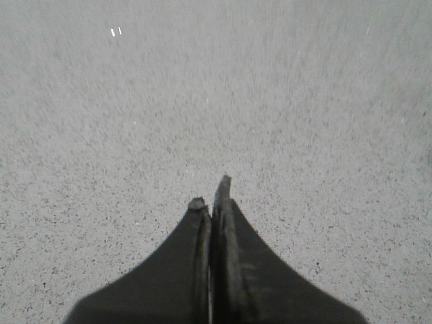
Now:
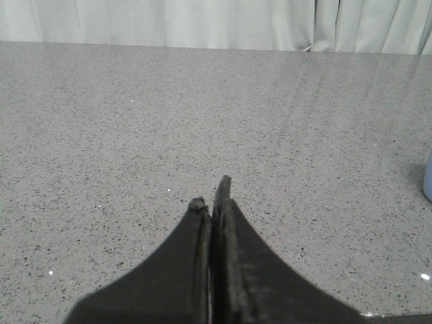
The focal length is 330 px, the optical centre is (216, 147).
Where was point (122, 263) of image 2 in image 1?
hidden
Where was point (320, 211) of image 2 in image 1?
[337, 215]
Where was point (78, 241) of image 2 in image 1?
[93, 261]
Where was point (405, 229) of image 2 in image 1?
[426, 235]
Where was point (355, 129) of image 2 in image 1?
[381, 100]
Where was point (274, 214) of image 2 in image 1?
[289, 221]
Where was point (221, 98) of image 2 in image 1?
[232, 62]
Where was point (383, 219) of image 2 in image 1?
[404, 222]
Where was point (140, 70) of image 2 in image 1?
[140, 24]
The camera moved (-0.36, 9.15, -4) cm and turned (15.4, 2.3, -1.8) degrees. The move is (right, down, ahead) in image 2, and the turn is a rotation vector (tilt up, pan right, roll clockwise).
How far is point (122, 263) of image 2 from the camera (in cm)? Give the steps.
Match in image 1: hidden, so can't triangulate
Estimated depth ≈ 28.3 cm
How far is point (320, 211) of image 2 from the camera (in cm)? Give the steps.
Match in image 1: (337, 215)
Lens distortion: small
With the camera's turn undone = (337, 215) rotated by (-15.4, -2.3, 1.8) degrees = (330, 318)
Disparity in y = 318 - 211 = 107 px
Pixels from centre = 318 - 147 = 171 px
Depth = (focal length * move down - pixels from centre * move ahead) / disparity = (330 * 9.15 - 171 * (-4)) / 107 = (3019.5 - (-684)) / 107 = 3703.5 / 107 = 34.6 cm
